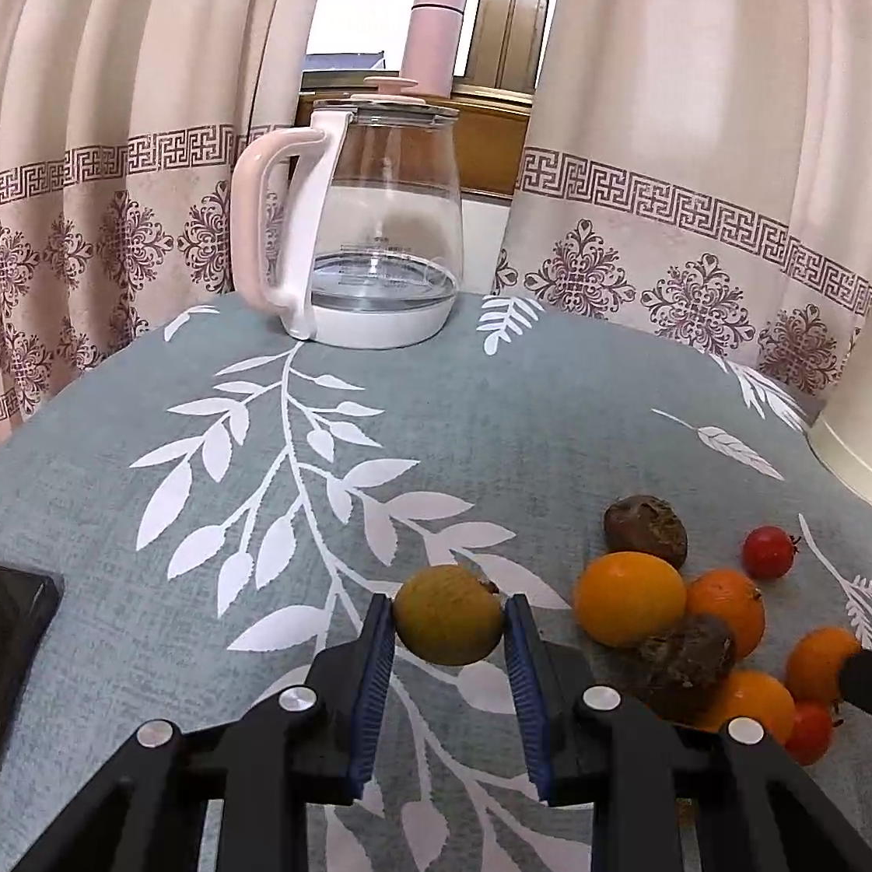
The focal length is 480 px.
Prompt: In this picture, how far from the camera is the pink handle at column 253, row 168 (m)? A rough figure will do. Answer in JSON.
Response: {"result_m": 0.22}

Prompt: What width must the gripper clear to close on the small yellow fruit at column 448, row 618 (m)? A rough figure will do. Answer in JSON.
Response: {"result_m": 0.03}

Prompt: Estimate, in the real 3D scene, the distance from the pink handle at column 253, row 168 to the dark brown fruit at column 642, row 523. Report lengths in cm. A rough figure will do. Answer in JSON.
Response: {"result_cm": 29}

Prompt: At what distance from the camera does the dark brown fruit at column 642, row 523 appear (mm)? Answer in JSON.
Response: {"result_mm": 202}

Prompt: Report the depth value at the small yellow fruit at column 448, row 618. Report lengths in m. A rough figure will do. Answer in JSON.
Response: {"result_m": 0.11}

